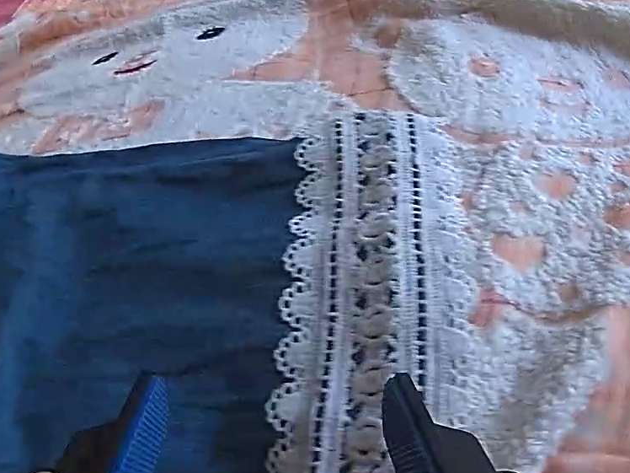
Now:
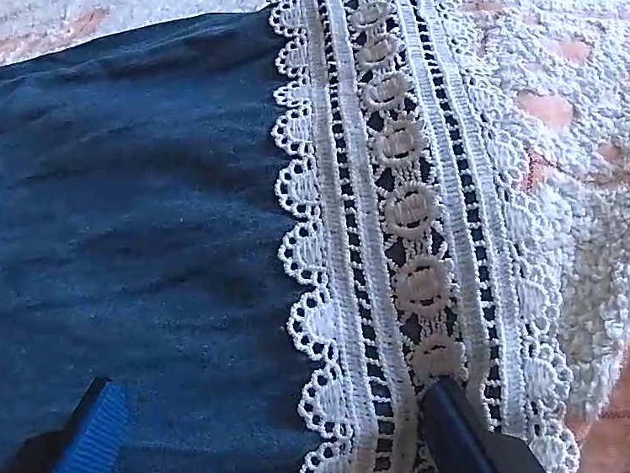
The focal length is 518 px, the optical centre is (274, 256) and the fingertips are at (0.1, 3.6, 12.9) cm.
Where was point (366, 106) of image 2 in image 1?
[357, 240]
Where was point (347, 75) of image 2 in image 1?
[349, 212]
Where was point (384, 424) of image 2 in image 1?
out of view
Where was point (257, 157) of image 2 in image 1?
[268, 276]
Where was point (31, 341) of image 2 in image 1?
[80, 403]
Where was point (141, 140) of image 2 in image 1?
[179, 248]
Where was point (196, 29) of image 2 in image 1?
[235, 151]
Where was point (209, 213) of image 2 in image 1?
[225, 318]
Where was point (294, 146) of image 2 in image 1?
[298, 270]
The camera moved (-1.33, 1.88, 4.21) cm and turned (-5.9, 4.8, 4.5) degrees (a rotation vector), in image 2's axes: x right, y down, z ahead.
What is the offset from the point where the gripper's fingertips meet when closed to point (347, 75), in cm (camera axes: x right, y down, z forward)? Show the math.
Same point in image 1: (349, 212)
Lens distortion: too large to triangulate
Depth ~ 15.3 cm
Right of the camera ~ 2.3 cm
Down from the camera ~ -5.6 cm
From the fingertips = (right, down, depth) - fingertips = (2.3, -5.6, 15.3) - (0.1, 3.6, 12.9) = (2.2, -9.2, 2.4) cm
If I closed now, would that point be between the fingertips? no
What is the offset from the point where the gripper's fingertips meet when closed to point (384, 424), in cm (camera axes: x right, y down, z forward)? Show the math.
Same point in image 1: out of view, so can't triangulate
Depth ~ 11.1 cm
Right of the camera ~ 2.5 cm
Down from the camera ~ 3.8 cm
From the fingertips = (right, down, depth) - fingertips = (2.5, 3.8, 11.1) - (0.1, 3.6, 12.9) = (2.4, 0.2, -1.8) cm
If I closed now, would that point be between the fingertips? maybe
